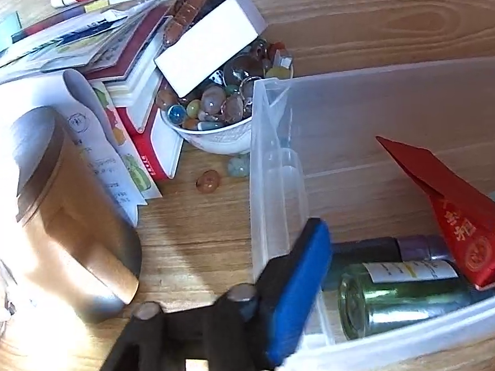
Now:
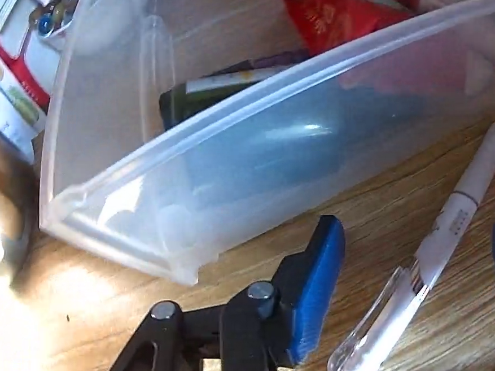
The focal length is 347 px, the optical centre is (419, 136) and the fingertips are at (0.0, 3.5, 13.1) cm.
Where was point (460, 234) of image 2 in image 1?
out of view
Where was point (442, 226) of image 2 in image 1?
out of view
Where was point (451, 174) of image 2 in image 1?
out of view
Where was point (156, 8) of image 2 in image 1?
[290, 138]
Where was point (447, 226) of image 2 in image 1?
out of view
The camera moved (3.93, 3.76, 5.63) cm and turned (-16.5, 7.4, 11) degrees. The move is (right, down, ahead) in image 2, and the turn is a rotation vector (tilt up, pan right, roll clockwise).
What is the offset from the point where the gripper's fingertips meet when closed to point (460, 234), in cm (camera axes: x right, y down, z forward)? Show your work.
Match in image 1: out of view, so can't triangulate
Estimated depth ~ 11.9 cm
Right of the camera = (x - centre x) * depth / focal length = (460 - 419) * 11.9 / 347 = 1.4 cm
Down from the camera = (y - centre y) * depth / focal length = (234 - 136) * 11.9 / 347 = 3.4 cm
Offset = (right, down, depth) - fingertips = (1.4, 3.4, 11.9) - (0.0, 3.5, 13.1) = (1.4, -0.1, -1.2) cm
Between the fingers? yes
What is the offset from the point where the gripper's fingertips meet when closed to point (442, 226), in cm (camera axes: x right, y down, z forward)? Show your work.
Match in image 1: out of view, so can't triangulate
Estimated depth ~ 11.9 cm
Right of the camera = (x - centre x) * depth / focal length = (442 - 419) * 11.9 / 347 = 0.8 cm
Down from the camera = (y - centre y) * depth / focal length = (226 - 136) * 11.9 / 347 = 3.1 cm
Offset = (right, down, depth) - fingertips = (0.8, 3.1, 11.9) - (0.0, 3.5, 13.1) = (0.8, -0.4, -1.2) cm
Between the fingers? yes
